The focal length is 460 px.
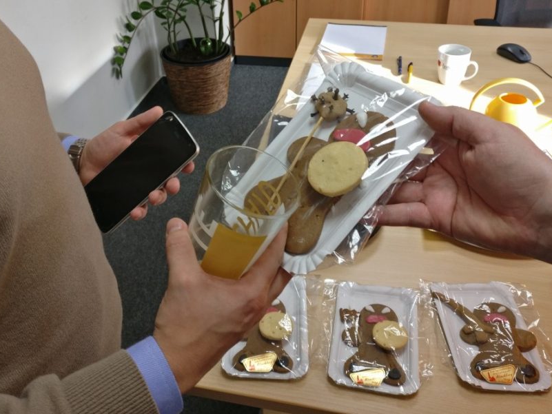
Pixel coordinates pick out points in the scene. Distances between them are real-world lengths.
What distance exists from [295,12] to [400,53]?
168 cm

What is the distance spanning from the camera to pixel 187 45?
2.82 metres

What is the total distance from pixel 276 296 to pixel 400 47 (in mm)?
1389

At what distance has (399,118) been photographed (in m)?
0.85

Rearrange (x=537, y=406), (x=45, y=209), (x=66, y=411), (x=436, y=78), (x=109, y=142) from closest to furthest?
(x=66, y=411)
(x=45, y=209)
(x=537, y=406)
(x=109, y=142)
(x=436, y=78)

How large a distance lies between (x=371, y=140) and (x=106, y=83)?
2.08 meters

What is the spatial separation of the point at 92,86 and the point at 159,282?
44.3 inches

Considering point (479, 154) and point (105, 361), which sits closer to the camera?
point (105, 361)

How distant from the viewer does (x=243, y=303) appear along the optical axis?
0.61 m

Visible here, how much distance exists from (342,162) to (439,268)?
0.42m

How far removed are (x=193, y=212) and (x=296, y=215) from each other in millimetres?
172

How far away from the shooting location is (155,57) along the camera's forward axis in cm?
309

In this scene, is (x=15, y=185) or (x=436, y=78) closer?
(x=15, y=185)

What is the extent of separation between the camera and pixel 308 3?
3.17 meters

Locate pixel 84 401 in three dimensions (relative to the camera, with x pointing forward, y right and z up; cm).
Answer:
(51, -21, -22)

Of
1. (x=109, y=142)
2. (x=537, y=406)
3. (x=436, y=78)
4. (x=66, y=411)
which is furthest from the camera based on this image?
(x=436, y=78)

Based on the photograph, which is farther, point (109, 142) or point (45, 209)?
point (109, 142)

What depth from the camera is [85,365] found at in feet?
2.18

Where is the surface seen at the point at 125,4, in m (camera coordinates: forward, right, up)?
(2.63, -0.87, 1.17)

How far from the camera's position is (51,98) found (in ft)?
6.49

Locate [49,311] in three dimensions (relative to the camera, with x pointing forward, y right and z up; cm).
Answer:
(59, -29, -14)

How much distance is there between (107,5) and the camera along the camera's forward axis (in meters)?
2.43

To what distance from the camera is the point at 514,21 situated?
2183mm
